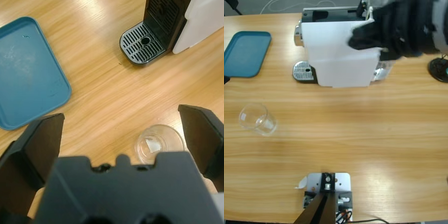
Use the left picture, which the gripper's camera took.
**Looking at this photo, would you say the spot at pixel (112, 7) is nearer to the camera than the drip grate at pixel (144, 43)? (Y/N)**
N

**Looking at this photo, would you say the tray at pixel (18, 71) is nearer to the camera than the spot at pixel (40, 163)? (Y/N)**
N

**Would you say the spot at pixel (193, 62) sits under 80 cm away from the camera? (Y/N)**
Y

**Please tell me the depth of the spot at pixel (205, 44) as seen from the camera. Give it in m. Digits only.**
0.339

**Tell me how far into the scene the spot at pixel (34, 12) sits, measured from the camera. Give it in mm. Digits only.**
388

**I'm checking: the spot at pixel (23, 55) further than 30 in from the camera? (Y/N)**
N

